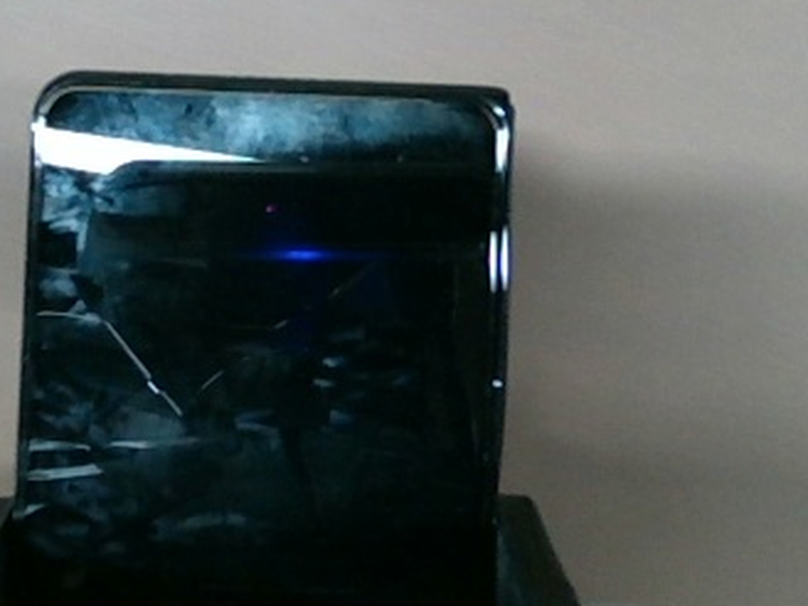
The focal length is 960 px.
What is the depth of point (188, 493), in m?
0.131
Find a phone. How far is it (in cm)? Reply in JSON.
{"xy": [264, 336], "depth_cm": 13.2}
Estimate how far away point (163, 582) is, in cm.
13.0
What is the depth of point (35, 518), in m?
0.131
